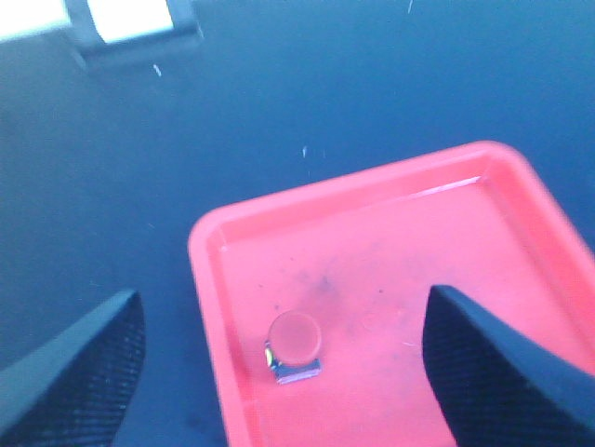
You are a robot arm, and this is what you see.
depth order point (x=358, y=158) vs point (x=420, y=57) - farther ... point (x=420, y=57)
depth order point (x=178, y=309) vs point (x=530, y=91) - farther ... point (x=530, y=91)
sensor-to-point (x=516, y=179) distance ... 450 millimeters
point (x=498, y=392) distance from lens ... 86 millimeters
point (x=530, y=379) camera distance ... 76 millimeters
